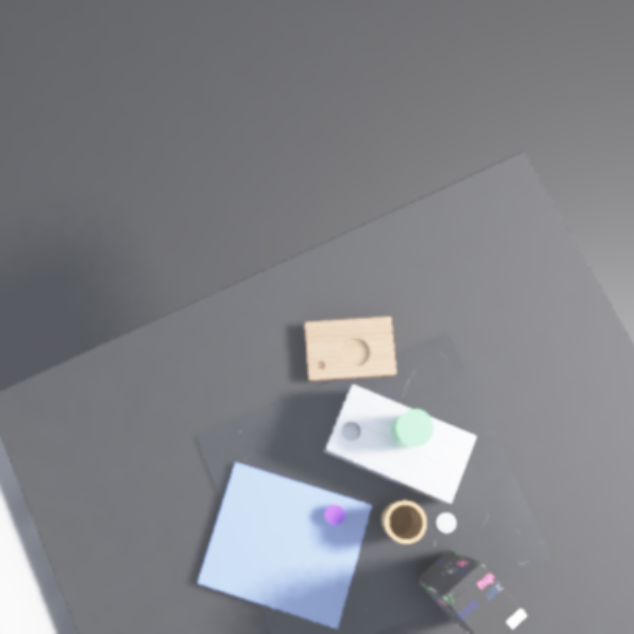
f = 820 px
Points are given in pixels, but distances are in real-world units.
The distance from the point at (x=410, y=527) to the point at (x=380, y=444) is 5.1 inches.
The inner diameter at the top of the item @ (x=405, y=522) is 1.7 inches.
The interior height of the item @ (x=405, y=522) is 2.9 inches.
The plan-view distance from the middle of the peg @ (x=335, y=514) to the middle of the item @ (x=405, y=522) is 3.3 inches.
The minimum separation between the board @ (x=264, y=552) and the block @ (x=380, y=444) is 1.6 inches.
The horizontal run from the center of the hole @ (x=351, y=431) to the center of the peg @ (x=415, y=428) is 2.8 inches.
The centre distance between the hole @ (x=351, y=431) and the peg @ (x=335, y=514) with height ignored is 4.1 inches.
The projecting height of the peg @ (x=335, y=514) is 0.6 inches.
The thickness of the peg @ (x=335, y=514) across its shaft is 1.0 inches.
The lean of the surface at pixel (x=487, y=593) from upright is 90 degrees.
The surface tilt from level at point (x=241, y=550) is 0 degrees.
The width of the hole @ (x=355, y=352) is 1.5 inches.
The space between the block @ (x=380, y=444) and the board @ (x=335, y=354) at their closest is 0.6 inches.
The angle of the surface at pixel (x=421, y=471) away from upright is 90 degrees.
